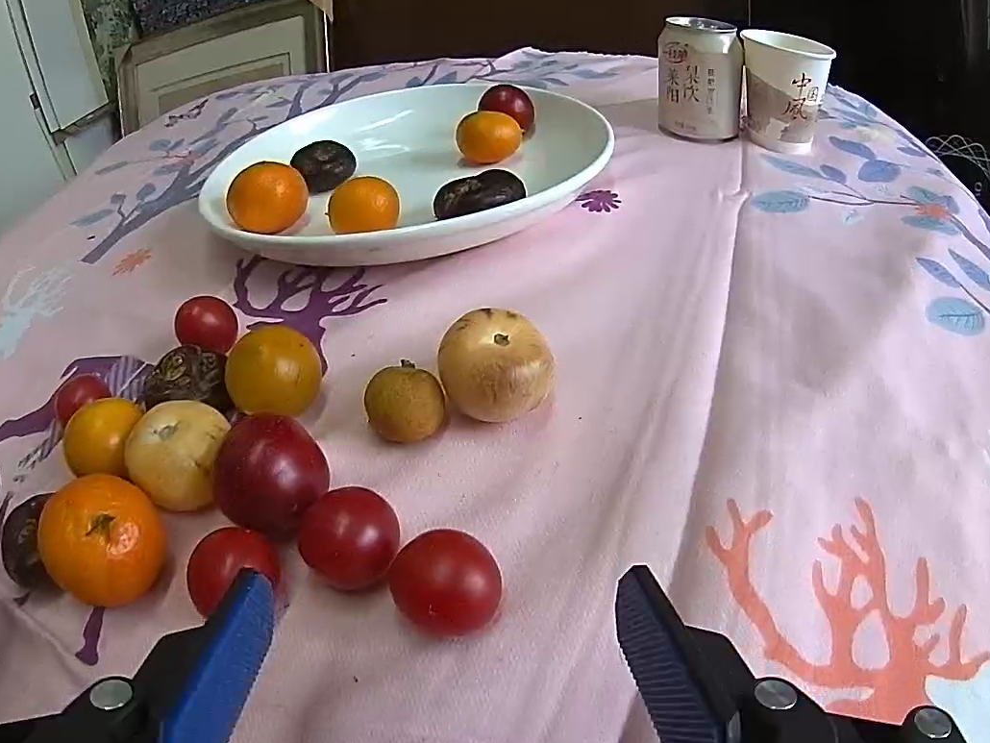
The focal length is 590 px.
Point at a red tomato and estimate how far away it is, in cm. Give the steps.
Position in the image: (446, 582)
Opposite edges: (406, 543), (487, 624)
Apparent size = √((487 - 406)² + (624 - 543)²) = 115 px
True size ≈ 3.0 cm
Depth = focal length · true size / apparent size = 590 · 3.0 / 115 = 15.4 cm
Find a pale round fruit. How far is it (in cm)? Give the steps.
Position in the image: (497, 365)
Opposite edges: (473, 311), (516, 419)
Apparent size = √((516 - 473)² + (419 - 311)²) = 116 px
True size ≈ 4.1 cm
Depth = focal length · true size / apparent size = 590 · 4.1 / 116 = 20.9 cm
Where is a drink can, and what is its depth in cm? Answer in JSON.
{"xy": [701, 79], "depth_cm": 33.5}
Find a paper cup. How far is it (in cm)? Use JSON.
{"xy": [785, 91], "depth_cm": 31.1}
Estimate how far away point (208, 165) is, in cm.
45.8
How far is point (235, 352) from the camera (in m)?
0.218
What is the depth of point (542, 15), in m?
0.948
